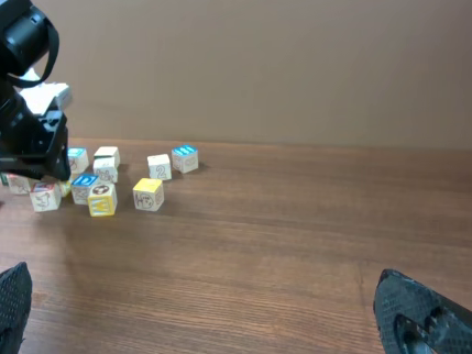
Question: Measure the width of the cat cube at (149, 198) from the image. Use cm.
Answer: 3.7 cm.

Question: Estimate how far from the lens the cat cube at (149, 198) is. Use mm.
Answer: 448 mm.

